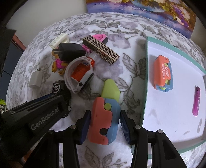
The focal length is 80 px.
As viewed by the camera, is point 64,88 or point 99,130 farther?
point 64,88

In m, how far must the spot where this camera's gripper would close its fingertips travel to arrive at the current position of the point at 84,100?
0.04

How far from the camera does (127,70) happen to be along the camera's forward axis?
0.14 metres

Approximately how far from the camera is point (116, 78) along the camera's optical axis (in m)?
0.14

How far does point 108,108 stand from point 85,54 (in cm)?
13.2

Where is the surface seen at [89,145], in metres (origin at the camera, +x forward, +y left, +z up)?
(0.113, 0.026, -0.096)

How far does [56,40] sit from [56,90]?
140 millimetres

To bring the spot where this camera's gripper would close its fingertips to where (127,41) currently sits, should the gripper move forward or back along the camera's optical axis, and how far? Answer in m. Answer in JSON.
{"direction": "forward", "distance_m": 0.035}

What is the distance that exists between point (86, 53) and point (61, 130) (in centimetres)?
17.5

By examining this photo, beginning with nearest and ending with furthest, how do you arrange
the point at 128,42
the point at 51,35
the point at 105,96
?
the point at 105,96 < the point at 128,42 < the point at 51,35

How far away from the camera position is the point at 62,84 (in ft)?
0.42

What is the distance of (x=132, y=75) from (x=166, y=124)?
11.4cm

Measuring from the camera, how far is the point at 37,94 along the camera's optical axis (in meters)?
0.16

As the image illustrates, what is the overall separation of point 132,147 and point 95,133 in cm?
7.0

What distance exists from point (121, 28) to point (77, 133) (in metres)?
0.28

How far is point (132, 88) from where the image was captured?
0.433ft

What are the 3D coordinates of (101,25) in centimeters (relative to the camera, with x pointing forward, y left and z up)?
(18.9, 0.9, 20.9)

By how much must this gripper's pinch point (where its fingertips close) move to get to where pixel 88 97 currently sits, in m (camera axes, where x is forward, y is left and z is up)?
(0.009, 0.029, 0.026)

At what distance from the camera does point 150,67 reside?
13.6cm

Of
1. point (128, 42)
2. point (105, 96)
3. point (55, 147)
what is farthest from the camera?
point (128, 42)

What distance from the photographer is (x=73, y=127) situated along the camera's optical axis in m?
0.07

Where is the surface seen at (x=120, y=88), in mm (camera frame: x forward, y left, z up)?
(135, -28, 5)

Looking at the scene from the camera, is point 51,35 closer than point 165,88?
No

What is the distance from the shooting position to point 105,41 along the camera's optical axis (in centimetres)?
16.3

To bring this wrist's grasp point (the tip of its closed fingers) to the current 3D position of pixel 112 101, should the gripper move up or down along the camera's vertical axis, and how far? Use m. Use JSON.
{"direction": "up", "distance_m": 0.021}

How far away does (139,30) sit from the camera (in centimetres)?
17.7

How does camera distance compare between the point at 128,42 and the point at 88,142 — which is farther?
the point at 128,42
